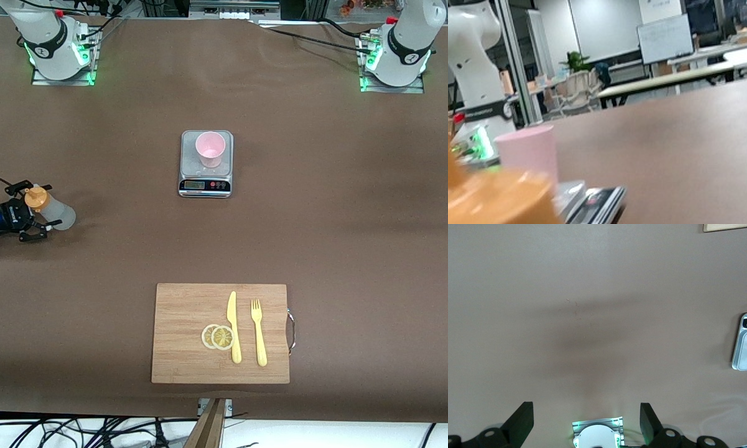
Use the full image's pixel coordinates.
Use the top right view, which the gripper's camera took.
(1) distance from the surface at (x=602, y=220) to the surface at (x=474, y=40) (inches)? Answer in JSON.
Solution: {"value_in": 32.4}
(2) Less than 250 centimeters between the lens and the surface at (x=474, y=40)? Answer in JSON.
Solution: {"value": true}
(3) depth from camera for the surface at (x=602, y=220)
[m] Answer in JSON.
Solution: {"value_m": 0.465}
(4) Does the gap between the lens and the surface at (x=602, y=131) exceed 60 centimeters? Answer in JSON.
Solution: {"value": true}
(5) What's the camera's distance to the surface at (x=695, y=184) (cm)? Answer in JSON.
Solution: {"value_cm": 59.1}
